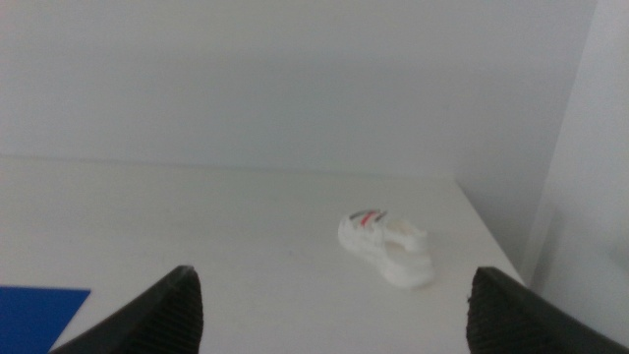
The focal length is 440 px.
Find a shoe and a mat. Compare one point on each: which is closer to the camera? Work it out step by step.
Shoe: pixel (386, 247), depth ≈ 43.5 cm
Mat: pixel (40, 315), depth ≈ 36.0 cm
Comparison: 36.0 < 43.5
Closer: mat
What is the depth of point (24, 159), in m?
0.65
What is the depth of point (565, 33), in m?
0.59
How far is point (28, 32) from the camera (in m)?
0.58
